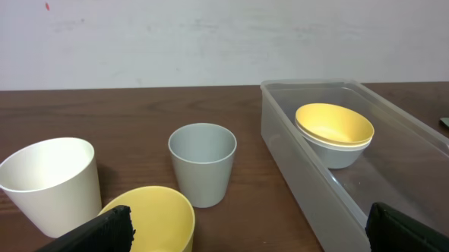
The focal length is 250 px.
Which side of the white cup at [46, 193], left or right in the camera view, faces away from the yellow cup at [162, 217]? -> left
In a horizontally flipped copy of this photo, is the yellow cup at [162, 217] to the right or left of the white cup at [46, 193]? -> left
